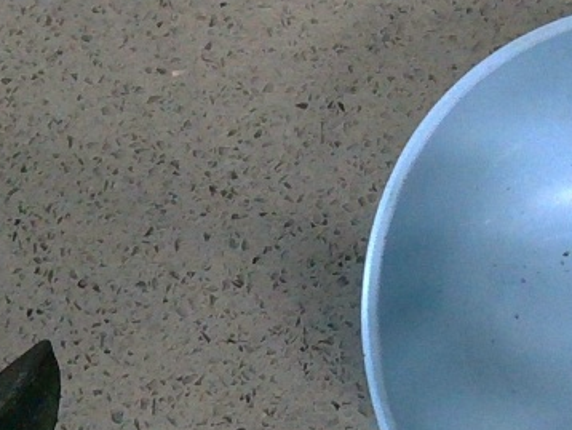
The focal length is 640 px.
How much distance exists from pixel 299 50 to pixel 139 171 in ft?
0.200

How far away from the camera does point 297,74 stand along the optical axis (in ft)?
0.637

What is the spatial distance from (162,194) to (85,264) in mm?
29

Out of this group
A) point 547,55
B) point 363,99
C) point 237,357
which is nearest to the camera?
point 547,55

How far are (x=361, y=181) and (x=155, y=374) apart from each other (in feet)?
0.259

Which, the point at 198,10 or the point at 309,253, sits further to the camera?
the point at 198,10

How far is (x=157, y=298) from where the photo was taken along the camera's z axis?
0.574 ft

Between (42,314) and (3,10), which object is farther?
(3,10)

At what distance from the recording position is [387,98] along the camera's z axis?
192mm

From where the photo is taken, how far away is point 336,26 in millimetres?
199

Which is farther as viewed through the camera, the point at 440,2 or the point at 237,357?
the point at 440,2

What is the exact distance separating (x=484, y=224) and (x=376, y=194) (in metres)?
0.031

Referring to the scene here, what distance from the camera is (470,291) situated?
17.5 centimetres

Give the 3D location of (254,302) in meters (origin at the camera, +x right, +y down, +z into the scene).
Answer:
(-0.009, 0.024, 0.175)

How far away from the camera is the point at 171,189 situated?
184 mm

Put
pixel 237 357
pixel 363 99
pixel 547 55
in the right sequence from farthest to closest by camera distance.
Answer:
pixel 363 99, pixel 237 357, pixel 547 55

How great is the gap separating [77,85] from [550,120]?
0.134m

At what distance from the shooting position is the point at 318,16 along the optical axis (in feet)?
0.656

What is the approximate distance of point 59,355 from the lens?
170 mm

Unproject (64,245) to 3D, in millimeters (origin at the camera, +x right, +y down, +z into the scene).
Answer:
(-63, 9, 179)

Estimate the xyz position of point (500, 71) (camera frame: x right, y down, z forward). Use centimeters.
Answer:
(4.3, -2.9, 13.1)

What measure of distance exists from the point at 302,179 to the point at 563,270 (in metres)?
0.076

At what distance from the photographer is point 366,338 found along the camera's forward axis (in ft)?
0.374
